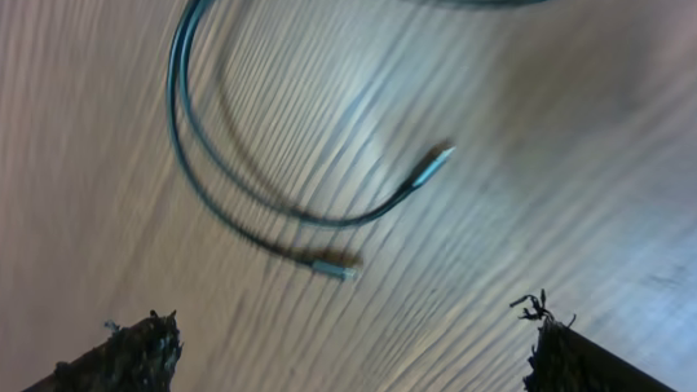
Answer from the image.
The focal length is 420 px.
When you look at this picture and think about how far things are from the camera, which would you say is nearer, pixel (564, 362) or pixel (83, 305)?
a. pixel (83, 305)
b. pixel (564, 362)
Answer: b
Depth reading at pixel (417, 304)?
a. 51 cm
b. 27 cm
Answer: b
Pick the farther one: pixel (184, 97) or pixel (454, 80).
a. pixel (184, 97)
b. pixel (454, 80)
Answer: a
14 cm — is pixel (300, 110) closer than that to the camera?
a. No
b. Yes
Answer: a
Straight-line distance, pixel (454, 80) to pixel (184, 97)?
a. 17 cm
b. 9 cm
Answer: a
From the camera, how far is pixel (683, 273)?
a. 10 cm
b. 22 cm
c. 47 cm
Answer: b
